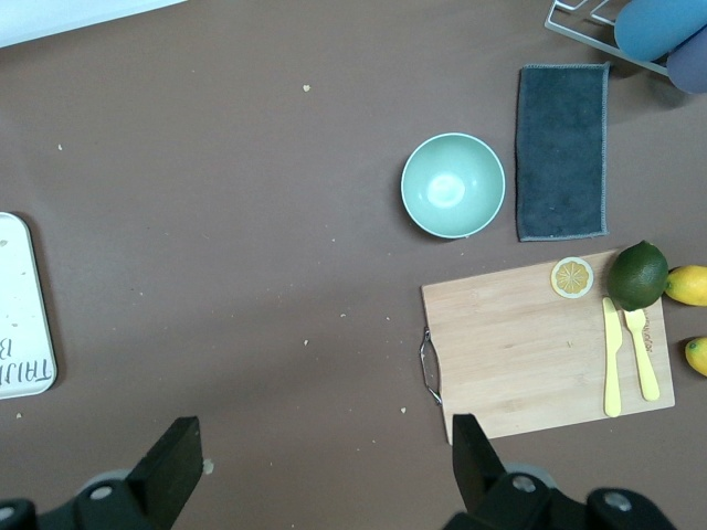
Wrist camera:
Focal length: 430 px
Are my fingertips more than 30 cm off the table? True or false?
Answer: True.
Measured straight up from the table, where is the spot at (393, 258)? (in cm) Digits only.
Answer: 0.0
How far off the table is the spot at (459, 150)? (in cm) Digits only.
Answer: 2.5
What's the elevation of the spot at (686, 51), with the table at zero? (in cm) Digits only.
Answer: 8.2
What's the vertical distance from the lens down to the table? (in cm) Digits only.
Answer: 60.1
